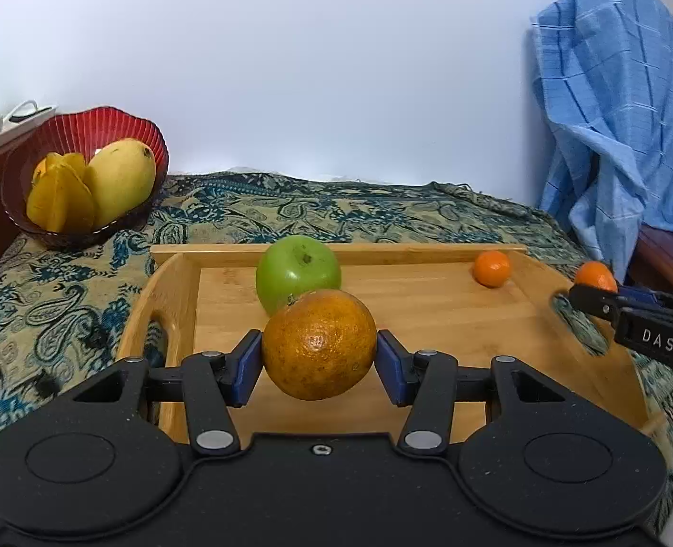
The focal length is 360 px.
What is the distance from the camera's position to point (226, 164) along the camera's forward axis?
22.44 inches

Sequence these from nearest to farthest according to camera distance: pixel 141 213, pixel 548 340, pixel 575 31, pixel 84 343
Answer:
pixel 84 343, pixel 548 340, pixel 141 213, pixel 575 31

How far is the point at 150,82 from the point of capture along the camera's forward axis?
1.502 feet

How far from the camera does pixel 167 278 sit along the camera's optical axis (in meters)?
0.235

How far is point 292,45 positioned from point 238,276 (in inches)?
16.23

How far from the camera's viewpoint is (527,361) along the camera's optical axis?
248 millimetres

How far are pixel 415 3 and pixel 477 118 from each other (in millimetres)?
256

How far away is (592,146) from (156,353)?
0.703 m

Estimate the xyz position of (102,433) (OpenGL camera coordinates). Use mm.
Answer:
(-46, -33, -54)

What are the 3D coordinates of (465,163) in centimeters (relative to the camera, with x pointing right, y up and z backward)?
(26.4, 22.0, -66.5)

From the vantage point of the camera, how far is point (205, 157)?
1.823 ft

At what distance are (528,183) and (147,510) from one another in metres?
0.875

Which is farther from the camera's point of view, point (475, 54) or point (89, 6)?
point (475, 54)

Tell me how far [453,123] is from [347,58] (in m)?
0.239

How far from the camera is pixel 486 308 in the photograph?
295mm

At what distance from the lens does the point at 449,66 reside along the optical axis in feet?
1.780

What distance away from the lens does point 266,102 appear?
52.6 cm

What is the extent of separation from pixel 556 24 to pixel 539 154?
0.308m

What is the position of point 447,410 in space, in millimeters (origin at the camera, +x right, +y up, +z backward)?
(25, -31, -73)

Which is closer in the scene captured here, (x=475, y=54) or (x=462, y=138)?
(x=475, y=54)

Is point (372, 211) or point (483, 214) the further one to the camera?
point (483, 214)

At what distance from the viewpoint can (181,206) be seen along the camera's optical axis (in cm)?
39.3

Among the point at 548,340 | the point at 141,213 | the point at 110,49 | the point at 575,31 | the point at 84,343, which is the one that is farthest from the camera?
the point at 575,31
